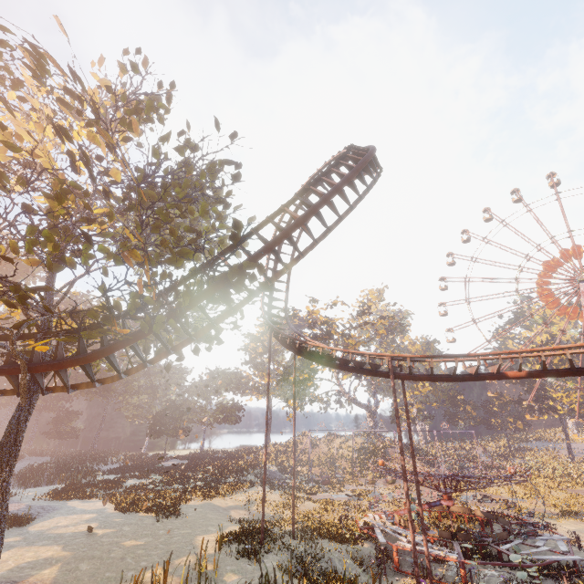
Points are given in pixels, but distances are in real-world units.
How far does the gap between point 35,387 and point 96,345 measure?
198 feet

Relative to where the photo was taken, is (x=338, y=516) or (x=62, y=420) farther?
(x=62, y=420)

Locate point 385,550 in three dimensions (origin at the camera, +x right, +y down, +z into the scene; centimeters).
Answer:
(520, 1437, 1622)

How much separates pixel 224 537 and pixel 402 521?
1102cm

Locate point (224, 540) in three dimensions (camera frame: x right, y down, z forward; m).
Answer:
(-3.59, 13.31, 15.62)

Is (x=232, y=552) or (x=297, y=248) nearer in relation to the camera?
(x=297, y=248)

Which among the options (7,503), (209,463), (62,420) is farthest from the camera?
(62,420)

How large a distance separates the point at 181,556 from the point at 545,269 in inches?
2501

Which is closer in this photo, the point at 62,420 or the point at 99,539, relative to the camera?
the point at 99,539

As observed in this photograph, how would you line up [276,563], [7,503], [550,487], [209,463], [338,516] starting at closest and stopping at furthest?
[7,503] → [276,563] → [338,516] → [550,487] → [209,463]

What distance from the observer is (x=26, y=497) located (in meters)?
24.1

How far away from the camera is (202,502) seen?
23.7 m

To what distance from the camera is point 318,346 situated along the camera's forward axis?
642 inches

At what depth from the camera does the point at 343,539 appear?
16.4 m

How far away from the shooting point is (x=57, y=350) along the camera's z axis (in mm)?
10422

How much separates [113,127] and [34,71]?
18.6 feet

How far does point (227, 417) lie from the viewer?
2618 inches

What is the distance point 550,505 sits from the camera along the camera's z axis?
1043 inches

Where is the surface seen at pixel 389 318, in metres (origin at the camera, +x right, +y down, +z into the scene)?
(21.55, 5.77, 64.75)

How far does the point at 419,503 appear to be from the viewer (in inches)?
510

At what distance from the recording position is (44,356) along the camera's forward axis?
36.4 feet

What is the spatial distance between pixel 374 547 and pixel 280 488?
1903cm

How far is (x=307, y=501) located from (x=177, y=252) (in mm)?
26544
